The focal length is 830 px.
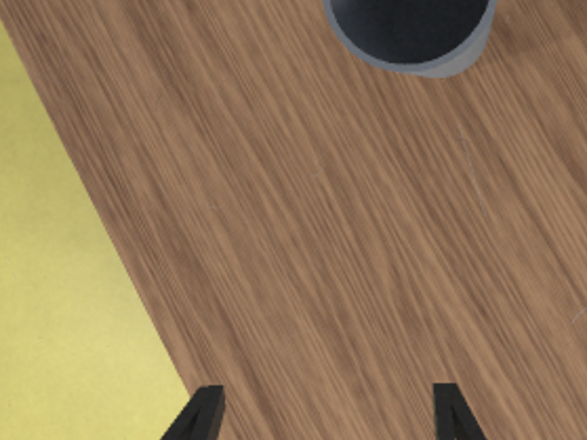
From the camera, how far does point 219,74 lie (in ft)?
1.422

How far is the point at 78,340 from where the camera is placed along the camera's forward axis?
4.634 ft

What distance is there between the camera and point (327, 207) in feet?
1.367

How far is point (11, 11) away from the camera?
470 mm
